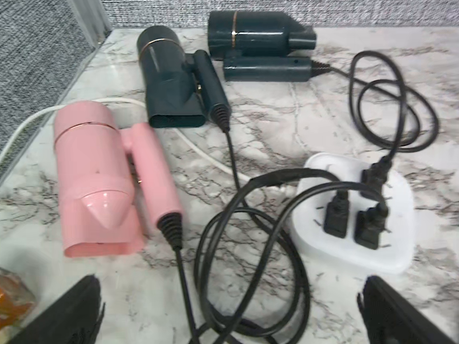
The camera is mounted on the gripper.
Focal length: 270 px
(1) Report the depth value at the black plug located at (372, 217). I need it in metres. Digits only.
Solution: 0.197
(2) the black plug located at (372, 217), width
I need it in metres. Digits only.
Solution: 0.021
